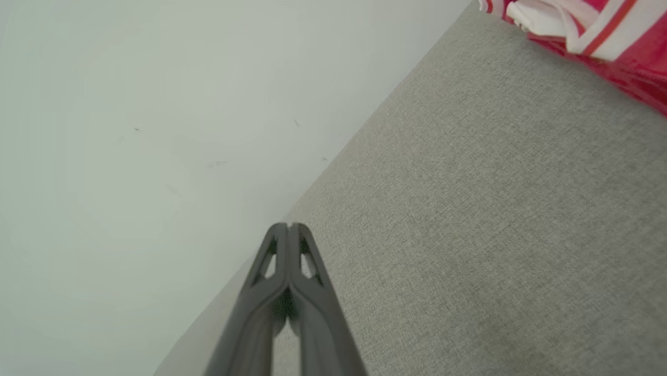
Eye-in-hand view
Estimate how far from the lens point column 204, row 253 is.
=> 76.8 cm, roughly.
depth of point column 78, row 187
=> Maybe 65.7 cm.
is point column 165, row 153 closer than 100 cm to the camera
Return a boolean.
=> True
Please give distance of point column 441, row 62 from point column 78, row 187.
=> 71.5 cm or so.
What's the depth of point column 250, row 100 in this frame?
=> Looks like 62.6 cm.
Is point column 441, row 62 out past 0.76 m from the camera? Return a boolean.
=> False
